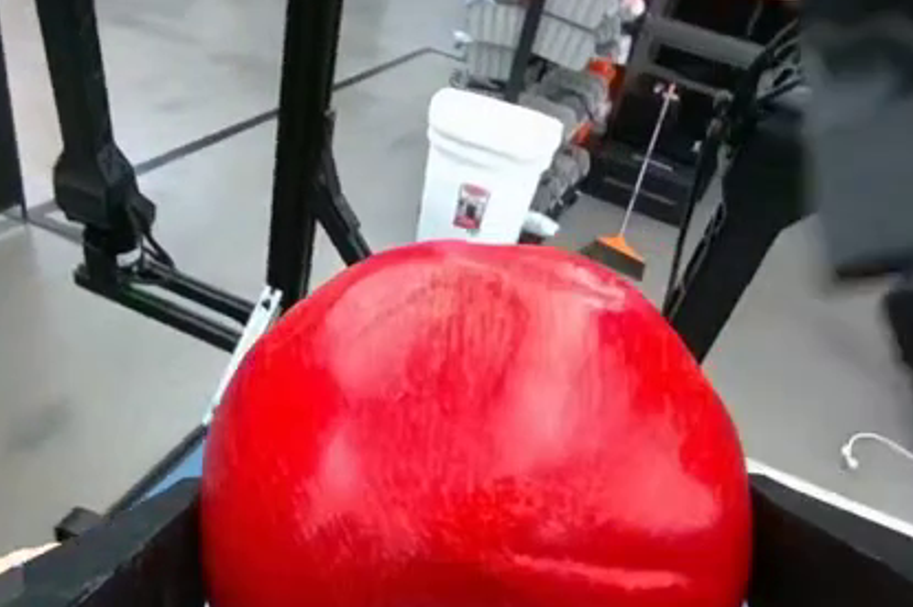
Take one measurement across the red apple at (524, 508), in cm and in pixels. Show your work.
True span: about 6.8 cm
Edge pixels: (203, 508), (749, 508)
Span in pixels = 749 - 203 = 546 px
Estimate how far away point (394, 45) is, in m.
4.644
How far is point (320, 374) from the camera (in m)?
0.085
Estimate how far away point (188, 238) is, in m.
2.524
